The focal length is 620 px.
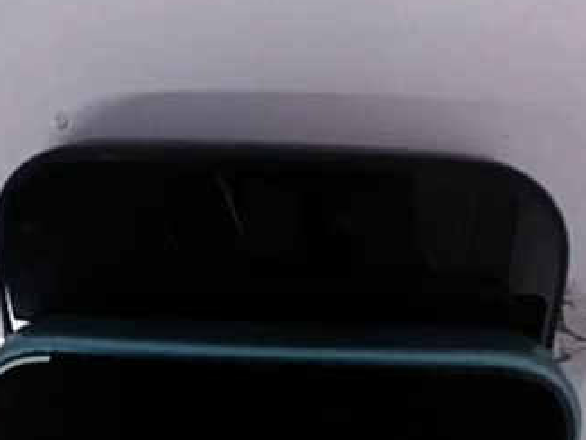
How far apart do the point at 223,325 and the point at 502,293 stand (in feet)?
0.114

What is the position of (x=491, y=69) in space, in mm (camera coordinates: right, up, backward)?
(25, 19, -75)

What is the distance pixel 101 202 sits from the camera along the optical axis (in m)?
0.071

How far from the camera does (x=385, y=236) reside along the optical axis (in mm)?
72

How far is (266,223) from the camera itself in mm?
72

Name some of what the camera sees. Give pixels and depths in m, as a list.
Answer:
- open black phone case (279, 237): 0.072 m

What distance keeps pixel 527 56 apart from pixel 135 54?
50mm

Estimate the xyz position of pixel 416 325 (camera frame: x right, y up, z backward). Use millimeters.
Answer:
(15, -13, -74)

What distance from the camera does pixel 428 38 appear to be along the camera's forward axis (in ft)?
0.243

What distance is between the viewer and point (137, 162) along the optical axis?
0.230ft

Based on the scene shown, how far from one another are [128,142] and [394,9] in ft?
0.122

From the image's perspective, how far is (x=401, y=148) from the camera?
77 millimetres

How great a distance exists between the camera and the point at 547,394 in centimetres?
6.4

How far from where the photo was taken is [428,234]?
0.237 ft
